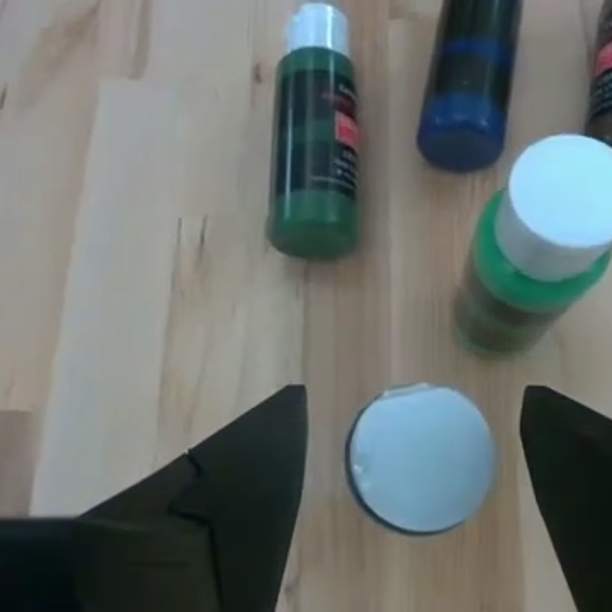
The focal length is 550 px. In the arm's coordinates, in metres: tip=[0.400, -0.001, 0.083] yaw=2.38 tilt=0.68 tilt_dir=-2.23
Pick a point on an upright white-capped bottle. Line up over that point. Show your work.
Upright white-capped bottle: at (420, 459)
Going straight down, the gripper lands at: (426, 407)
Error right in the image ≈ -0.002 m
Error up in the image ≈ -0.011 m
Image right, in the arm's axes = (cos(yaw), sin(yaw)) = (cos(2.38), sin(2.38)) = (-0.724, 0.690)
Image up, in the arm's axes = (-sin(yaw), cos(yaw)) = (-0.690, -0.724)
Move = error right * image right + error up * image up = -0.002 * (-0.724, 0.690) + (-0.011) * (-0.690, -0.724) = (0.009, 0.007) m
Target = tip + move = (0.400, -0.001) + (0.009, 0.007) = (0.409, 0.006) m
Length of the move = sqrt(0.009^2 + 0.007^2) = 0.011 m
Lined up to begin with (within 0.02 m)? 0.011 < 0.02, so yes
